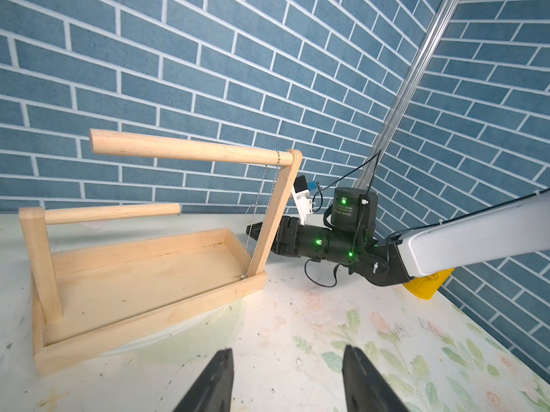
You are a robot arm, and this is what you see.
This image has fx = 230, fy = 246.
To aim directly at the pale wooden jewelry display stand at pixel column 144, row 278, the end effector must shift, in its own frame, down.
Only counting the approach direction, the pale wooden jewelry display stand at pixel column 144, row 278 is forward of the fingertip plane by 232 mm.
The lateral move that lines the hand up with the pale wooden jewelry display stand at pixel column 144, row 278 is 231 mm to the left.
